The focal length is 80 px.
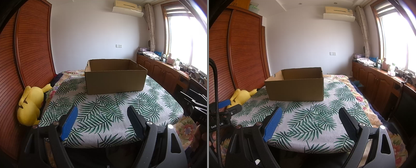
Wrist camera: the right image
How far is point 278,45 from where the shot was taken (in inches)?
78.48

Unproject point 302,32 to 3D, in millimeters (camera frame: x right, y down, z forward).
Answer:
(-217, -1454, 1810)

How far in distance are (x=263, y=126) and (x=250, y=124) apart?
306 mm

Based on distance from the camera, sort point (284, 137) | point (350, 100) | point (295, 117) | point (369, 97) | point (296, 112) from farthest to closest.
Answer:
point (369, 97)
point (350, 100)
point (296, 112)
point (295, 117)
point (284, 137)

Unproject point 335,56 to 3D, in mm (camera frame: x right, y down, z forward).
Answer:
(691, -815, 2032)

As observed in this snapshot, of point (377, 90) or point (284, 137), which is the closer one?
point (284, 137)

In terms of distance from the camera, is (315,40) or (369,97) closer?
(369,97)

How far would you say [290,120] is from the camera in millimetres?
288

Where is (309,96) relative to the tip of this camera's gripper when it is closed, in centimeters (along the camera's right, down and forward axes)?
(-0.6, 1.6, 25.6)

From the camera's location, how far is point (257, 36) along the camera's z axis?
0.954 m

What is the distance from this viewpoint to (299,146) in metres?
0.182

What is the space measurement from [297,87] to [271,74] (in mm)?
2397

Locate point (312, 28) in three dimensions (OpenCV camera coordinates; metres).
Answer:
(0.050, -1.550, 1.745)

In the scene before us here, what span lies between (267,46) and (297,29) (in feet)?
3.490

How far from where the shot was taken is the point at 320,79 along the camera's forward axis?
1.116 ft

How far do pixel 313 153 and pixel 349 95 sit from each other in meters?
0.354

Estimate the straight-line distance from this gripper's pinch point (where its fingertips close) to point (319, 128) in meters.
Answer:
0.160

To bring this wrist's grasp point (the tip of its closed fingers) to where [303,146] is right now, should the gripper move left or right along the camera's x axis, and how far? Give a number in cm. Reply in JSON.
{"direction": "left", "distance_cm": 2.3}

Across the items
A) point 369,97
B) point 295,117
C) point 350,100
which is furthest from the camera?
point 369,97

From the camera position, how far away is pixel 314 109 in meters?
0.340

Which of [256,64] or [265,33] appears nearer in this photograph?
[256,64]

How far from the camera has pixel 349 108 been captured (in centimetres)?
31.5

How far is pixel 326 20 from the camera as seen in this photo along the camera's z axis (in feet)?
5.266

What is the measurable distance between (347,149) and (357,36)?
255.0 centimetres

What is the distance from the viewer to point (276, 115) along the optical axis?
3.53 inches

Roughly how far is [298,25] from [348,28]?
1.415 m

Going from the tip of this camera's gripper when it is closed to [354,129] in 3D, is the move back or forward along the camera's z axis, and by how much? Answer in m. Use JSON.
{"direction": "back", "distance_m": 0.066}
